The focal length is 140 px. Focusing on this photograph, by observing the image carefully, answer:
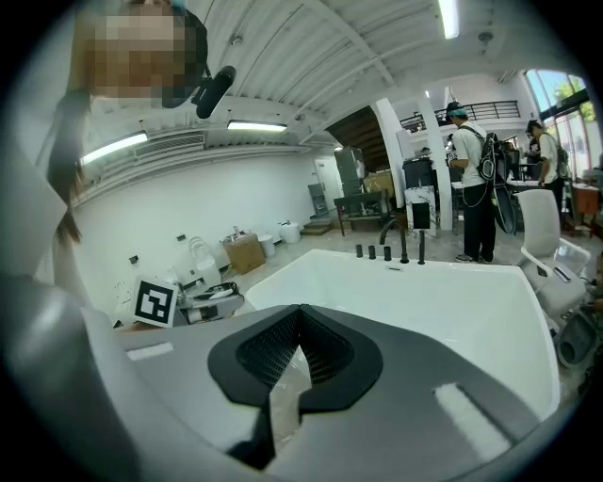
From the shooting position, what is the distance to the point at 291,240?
3.626m

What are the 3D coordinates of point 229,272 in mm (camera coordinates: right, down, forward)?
(-1546, 768, 2772)

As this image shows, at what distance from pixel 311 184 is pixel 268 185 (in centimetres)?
143.7

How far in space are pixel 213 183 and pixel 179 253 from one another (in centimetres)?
167.7

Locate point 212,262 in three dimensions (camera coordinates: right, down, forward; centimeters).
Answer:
(-166.3, 48.0, 235.5)

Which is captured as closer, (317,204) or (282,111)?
(282,111)

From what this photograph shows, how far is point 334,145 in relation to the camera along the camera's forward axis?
4.251 m

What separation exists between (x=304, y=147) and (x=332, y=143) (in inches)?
40.28

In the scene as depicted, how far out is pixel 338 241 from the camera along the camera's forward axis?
2879 mm

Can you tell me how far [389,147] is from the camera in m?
2.301

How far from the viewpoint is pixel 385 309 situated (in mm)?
812

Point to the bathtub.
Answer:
[443, 311]

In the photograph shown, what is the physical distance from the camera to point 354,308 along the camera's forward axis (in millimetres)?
1004

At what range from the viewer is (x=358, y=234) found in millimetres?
2902

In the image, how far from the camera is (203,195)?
2.647 m

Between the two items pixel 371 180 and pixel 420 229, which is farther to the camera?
pixel 371 180

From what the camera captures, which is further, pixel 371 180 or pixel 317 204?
pixel 317 204

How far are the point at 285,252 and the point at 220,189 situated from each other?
6.699 feet
